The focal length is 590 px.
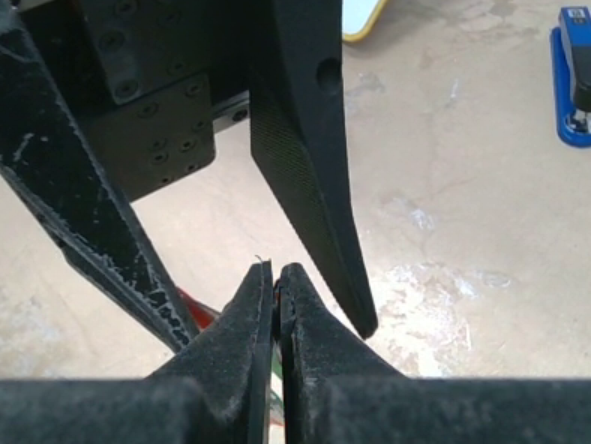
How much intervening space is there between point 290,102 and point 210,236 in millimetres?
386

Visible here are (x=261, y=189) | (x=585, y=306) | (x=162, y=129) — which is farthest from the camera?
(x=261, y=189)

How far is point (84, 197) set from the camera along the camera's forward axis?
5.26 inches

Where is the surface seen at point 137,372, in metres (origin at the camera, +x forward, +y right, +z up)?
(0.460, -0.124, -0.118)

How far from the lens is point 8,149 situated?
119 mm

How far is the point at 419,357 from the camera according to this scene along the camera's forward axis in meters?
0.425

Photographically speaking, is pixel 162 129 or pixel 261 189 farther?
pixel 261 189

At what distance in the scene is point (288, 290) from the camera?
12.3 cm

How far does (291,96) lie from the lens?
0.146 meters

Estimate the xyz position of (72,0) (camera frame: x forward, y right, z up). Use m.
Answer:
(0.126, -0.049, 0.048)

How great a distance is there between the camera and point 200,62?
0.159 metres

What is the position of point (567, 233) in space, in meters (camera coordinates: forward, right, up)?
(0.460, 0.211, -0.009)

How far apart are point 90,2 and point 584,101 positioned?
0.448 m

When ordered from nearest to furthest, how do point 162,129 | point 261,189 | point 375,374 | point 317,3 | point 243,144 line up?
1. point 375,374
2. point 317,3
3. point 162,129
4. point 261,189
5. point 243,144

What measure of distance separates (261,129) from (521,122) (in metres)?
0.421

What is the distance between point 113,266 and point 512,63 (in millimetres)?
532

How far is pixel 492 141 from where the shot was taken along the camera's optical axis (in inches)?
20.74

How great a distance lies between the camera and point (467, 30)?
0.618m

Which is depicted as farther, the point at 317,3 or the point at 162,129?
the point at 162,129

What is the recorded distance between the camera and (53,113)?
0.395ft

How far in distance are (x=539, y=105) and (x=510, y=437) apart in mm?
562

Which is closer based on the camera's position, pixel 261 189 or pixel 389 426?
pixel 389 426

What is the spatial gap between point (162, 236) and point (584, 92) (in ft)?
1.229
